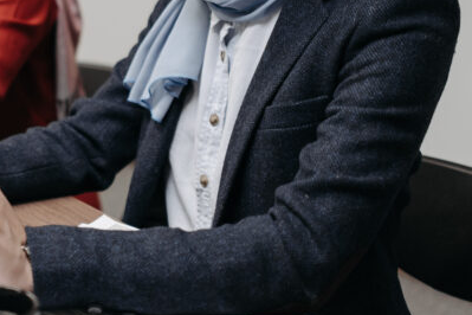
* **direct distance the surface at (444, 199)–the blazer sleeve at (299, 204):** 1.0 ft
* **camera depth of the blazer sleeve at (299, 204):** 3.7 ft
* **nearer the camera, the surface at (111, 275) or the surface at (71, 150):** the surface at (111, 275)
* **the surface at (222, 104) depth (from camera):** 4.3 ft
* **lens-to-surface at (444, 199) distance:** 4.5 ft
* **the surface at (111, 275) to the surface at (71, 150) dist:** 1.2 ft
